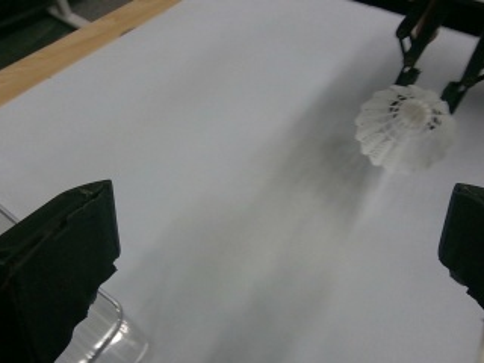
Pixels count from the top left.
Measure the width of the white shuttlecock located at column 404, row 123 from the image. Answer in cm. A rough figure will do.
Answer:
7
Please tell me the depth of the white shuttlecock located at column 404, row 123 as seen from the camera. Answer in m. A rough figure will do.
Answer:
0.25
